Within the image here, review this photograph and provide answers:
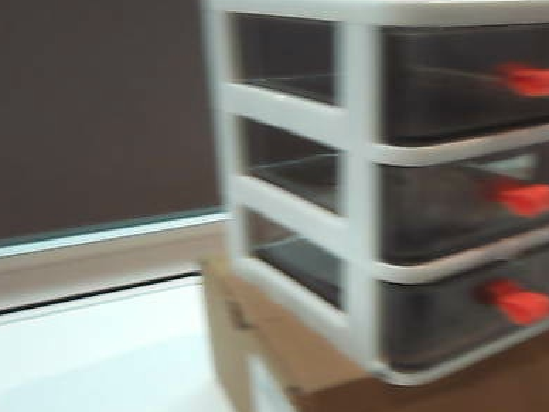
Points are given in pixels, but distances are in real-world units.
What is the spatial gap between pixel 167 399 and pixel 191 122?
34.5cm

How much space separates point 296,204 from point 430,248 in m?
0.078

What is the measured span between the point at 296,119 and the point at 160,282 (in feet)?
1.174

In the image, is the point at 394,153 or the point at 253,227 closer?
the point at 394,153

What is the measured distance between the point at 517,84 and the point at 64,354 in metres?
0.388

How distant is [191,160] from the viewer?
0.713 m

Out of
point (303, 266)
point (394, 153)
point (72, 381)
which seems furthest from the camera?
point (72, 381)

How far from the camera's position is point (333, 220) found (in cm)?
29.8

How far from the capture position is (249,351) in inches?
13.56

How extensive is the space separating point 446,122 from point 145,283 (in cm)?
42.2

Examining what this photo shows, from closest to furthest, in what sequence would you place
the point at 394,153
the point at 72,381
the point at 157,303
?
the point at 394,153, the point at 72,381, the point at 157,303

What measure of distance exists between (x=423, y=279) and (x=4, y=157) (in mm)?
498

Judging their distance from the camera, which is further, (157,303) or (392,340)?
(157,303)

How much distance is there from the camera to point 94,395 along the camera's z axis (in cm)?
44.5

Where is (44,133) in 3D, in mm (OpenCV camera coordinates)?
(-218, -68, 652)

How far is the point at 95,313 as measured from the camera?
0.566 m

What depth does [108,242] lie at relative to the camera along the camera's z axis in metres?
0.705

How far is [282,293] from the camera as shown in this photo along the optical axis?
35.3cm

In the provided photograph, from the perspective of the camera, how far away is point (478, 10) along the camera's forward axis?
0.246 metres

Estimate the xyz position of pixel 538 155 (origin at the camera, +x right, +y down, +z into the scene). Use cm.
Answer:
(11.8, -2.3, 28.1)

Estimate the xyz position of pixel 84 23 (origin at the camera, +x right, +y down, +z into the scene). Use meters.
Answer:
(-0.174, -0.167, 0.635)

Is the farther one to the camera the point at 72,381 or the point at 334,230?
the point at 72,381

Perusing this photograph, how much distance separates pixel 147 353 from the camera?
49.6cm
